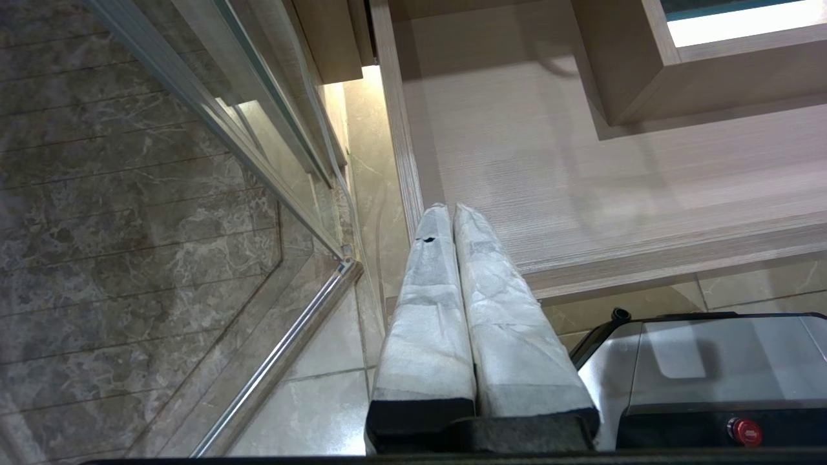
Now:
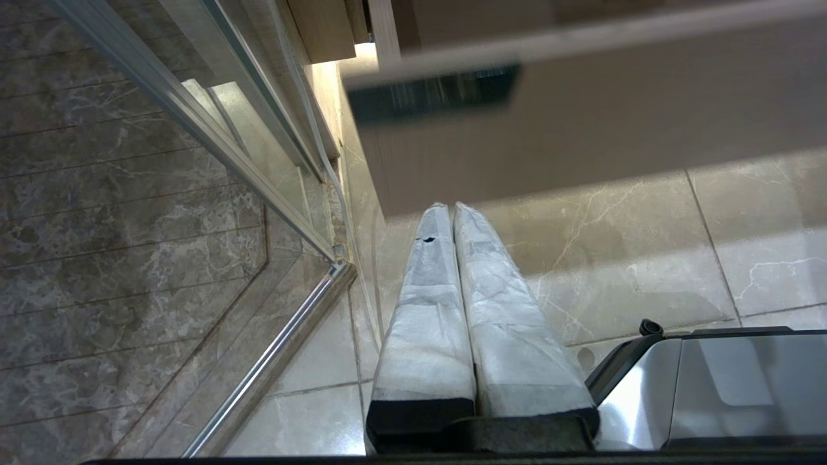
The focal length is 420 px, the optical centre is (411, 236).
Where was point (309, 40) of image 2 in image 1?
[322, 64]
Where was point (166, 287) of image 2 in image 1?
[190, 282]
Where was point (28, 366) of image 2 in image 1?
[67, 354]
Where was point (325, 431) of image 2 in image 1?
[335, 411]
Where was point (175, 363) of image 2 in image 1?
[199, 351]
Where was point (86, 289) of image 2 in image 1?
[118, 285]
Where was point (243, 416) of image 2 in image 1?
[262, 398]
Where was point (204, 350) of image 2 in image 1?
[225, 339]
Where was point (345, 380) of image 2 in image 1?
[352, 366]
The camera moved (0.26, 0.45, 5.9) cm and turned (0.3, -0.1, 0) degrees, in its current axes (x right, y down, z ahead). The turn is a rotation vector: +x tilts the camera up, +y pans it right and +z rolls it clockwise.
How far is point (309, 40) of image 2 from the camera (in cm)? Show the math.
In image 1: (322, 64)
Lens distortion: small
With the camera's turn undone = (322, 64) rotated by (-0.3, 0.1, 0) degrees = (323, 67)
Parallax in y = 67 - 40 = 27 px
Pixels from centre = 67 - 236 = -169 px
Depth = (focal length × move down - pixels from centre × move ahead) / parallax = (420 × 0.45 - (-169) × 5.9) / 27 = (189 - (-997.1)) / 27 = 1186.1 / 27 = 43.9 cm
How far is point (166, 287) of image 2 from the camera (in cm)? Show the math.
In image 1: (190, 282)
Lens distortion: small
With the camera's turn undone = (190, 282) rotated by (-0.3, 0.1, 0) degrees = (191, 284)
Parallax in x = 191 - 166 = 25 px
Pixels from centre = 191 - 411 = -220 px
Depth = (focal length × move right - pixels from centre × move ahead) / parallax = (420 × 0.26 - (-220) × 5.9) / 25 = (109.2 - (-1298)) / 25 = 1407.2 / 25 = 56.3 cm
